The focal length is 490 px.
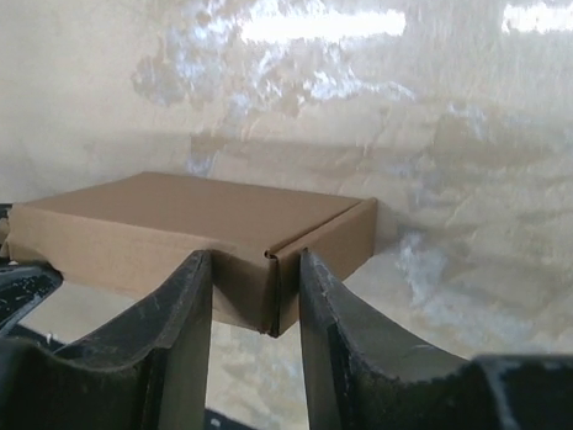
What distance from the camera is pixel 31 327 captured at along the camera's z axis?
0.362 m

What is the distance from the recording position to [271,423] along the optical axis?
26.0cm

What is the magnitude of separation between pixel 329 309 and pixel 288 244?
5.4 centimetres

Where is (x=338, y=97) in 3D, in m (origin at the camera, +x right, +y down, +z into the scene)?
(0.022, -0.050, 0.206)

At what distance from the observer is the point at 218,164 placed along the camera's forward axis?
0.243 m

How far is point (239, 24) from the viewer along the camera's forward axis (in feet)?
0.725

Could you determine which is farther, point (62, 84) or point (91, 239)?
point (62, 84)

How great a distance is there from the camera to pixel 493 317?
0.193 meters

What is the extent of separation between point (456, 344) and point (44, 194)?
26.9 centimetres

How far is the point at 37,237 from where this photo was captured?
0.191 meters

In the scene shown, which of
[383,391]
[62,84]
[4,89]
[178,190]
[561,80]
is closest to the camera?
[383,391]

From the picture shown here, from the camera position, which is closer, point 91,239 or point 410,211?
point 91,239

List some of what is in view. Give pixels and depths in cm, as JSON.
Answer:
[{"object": "paper box", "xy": [187, 216], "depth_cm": 17.5}]

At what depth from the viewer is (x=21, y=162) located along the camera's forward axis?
326 millimetres

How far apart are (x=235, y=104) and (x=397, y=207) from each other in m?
0.091

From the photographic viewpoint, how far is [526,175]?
177 mm

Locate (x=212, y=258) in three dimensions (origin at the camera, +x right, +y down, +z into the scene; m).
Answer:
(-0.023, 0.013, 0.147)

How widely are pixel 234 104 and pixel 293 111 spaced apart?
0.107 feet
